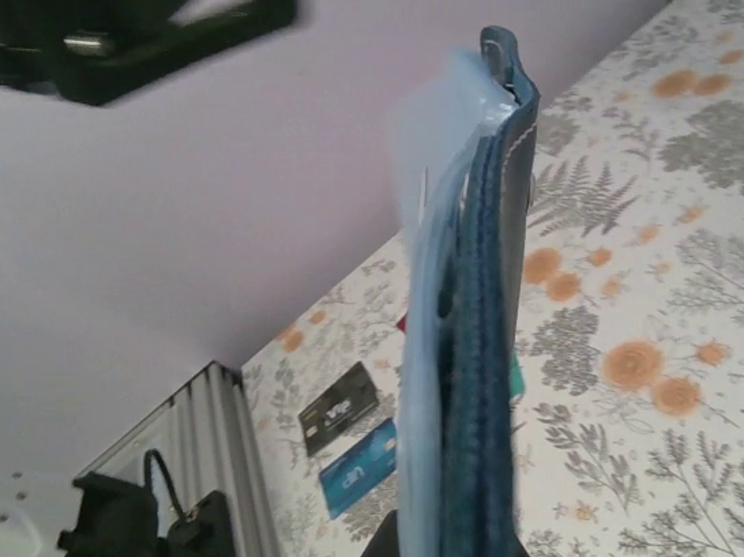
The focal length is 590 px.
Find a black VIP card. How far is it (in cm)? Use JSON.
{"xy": [346, 401], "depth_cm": 56.2}
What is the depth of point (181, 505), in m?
0.595
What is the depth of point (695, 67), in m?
0.571
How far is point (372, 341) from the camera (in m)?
0.594
